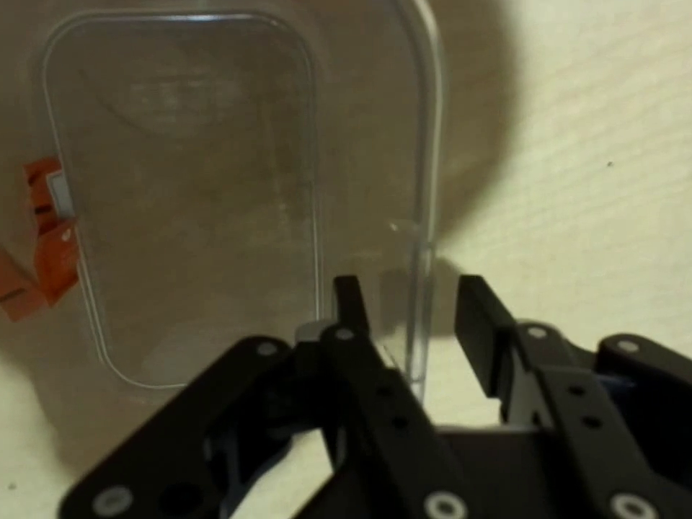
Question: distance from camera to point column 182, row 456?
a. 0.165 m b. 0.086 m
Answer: b.

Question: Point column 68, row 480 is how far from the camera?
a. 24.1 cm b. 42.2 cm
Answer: a.

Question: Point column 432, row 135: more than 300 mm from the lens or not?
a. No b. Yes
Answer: a.

